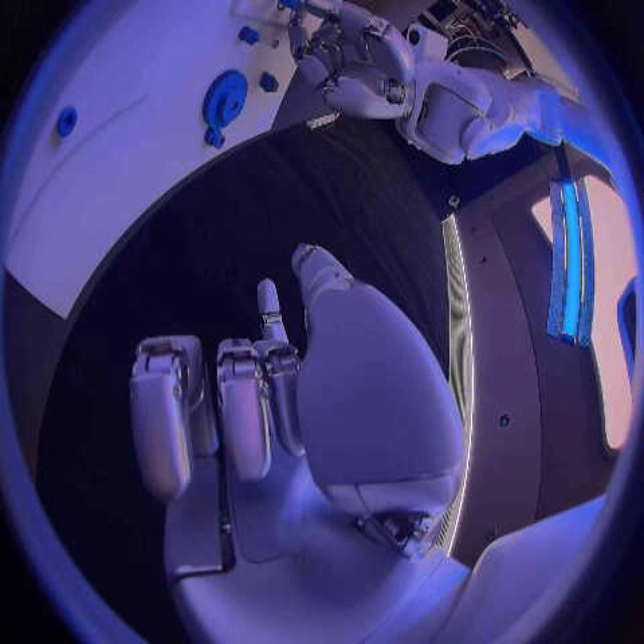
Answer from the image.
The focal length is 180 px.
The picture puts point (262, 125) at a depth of 24.6 centimetres.
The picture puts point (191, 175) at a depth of 18.6 centimetres.
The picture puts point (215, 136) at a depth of 15.7 centimetres.
